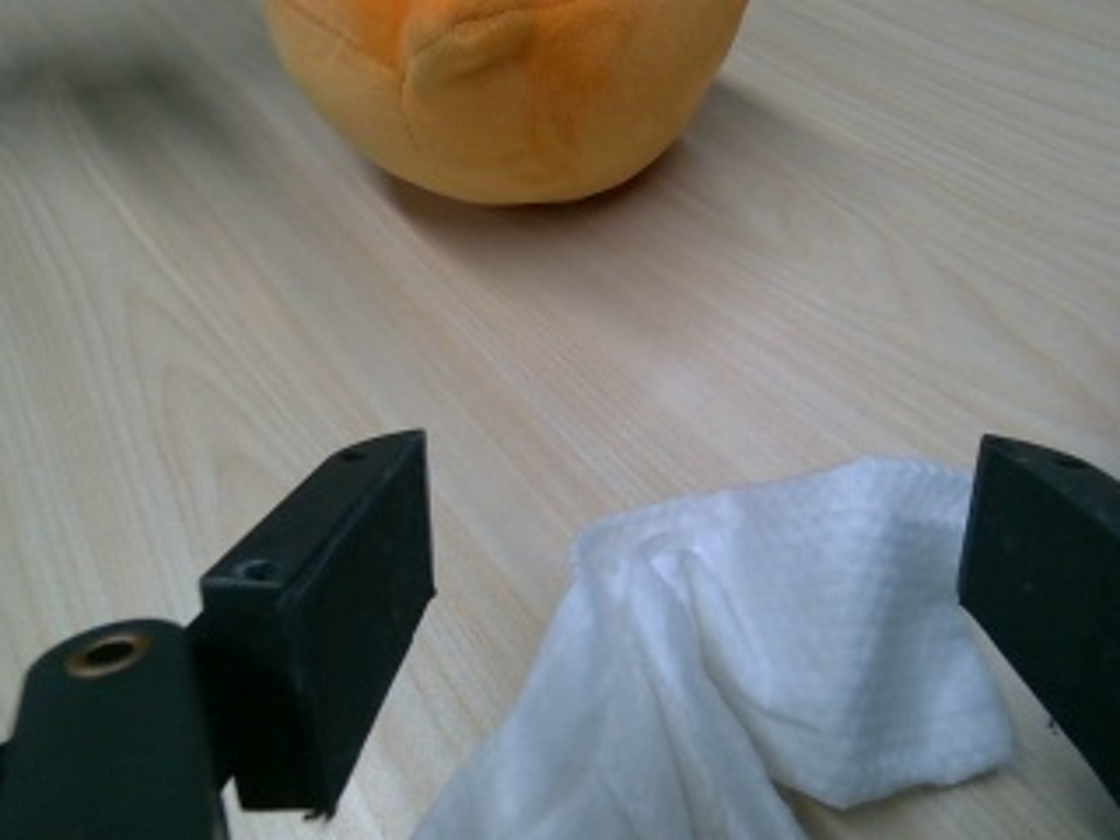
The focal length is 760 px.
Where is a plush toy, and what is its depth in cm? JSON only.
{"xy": [512, 99], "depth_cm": 18.8}
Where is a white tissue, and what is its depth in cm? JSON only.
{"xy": [761, 659], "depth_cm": 13.3}
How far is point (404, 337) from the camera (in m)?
0.22
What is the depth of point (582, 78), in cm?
18.9
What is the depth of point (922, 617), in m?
0.13
